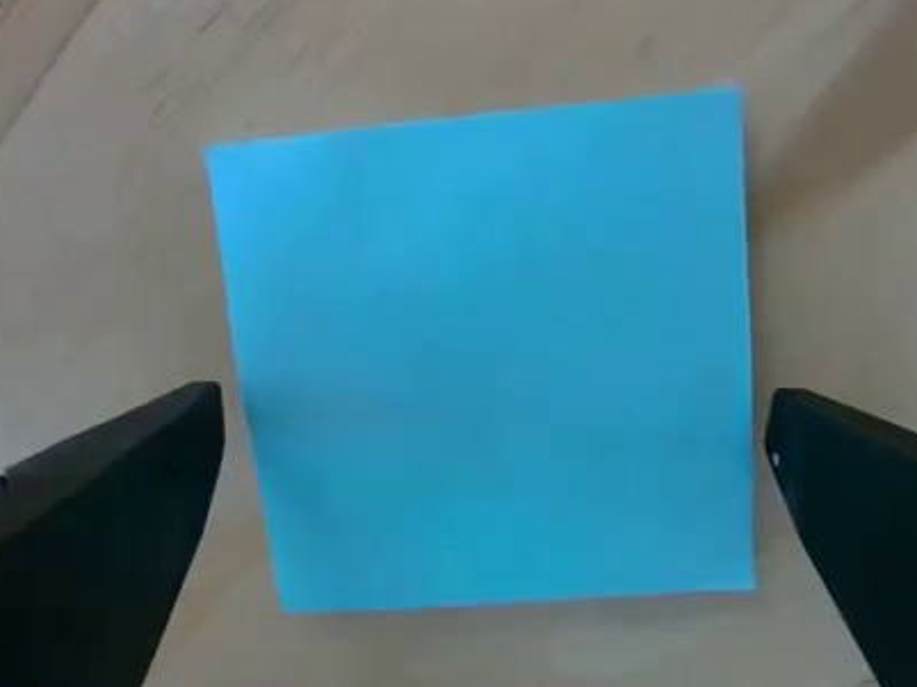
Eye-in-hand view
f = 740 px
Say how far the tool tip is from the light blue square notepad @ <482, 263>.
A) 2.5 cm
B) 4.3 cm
A
